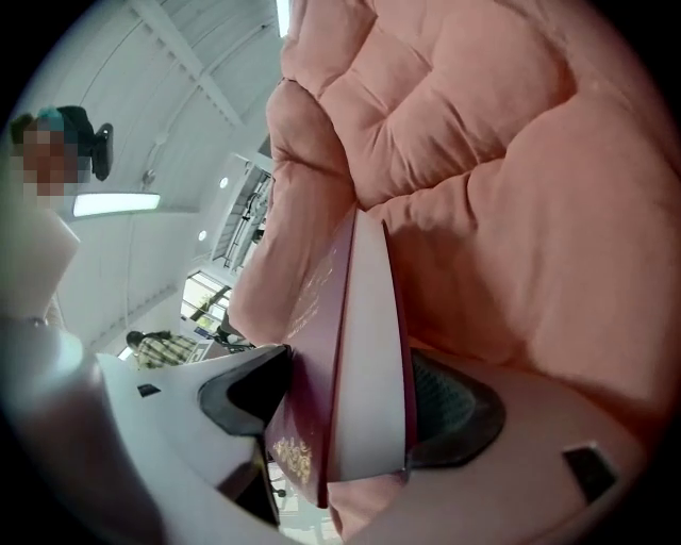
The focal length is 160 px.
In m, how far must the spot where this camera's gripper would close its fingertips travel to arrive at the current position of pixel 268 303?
0.205

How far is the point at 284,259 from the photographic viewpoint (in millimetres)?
274

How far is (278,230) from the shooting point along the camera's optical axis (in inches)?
11.12

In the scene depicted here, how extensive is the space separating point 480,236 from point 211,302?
6.671 meters

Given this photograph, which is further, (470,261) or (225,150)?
(225,150)

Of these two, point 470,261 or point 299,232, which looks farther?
point 299,232

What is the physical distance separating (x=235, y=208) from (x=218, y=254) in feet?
3.151

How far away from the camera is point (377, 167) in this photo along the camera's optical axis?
23.5cm

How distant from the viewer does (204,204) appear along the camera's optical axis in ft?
8.244

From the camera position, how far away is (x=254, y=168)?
2.259 meters

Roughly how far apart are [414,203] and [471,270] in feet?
0.357

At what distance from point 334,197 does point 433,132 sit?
0.201 meters

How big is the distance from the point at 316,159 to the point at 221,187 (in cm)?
378.5

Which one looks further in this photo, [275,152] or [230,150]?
[230,150]

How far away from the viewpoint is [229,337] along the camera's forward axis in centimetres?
213.5

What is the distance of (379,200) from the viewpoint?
0.265 metres

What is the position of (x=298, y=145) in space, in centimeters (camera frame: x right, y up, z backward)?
(-10.0, 28.2, -30.0)

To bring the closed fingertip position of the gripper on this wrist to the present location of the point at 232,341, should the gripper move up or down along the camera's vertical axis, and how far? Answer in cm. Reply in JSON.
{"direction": "down", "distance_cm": 105.4}

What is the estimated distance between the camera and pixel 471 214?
133 millimetres

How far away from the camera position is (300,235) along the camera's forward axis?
0.919ft

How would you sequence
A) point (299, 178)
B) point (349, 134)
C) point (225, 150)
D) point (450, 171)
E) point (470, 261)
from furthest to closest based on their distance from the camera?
point (225, 150) → point (299, 178) → point (349, 134) → point (450, 171) → point (470, 261)

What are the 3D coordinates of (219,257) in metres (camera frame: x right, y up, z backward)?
(-2.387, 0.276, -2.670)

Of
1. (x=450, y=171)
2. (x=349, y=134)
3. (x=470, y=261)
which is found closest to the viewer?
(x=470, y=261)

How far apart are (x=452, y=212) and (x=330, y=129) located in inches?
12.18

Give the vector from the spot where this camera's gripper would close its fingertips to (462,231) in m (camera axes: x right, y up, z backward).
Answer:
(0.129, 0.094, -0.033)

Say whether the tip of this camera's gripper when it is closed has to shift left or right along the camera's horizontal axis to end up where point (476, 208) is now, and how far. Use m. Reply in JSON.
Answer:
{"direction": "right", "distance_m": 0.142}

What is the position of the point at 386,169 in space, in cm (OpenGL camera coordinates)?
(6.9, 16.0, -22.4)
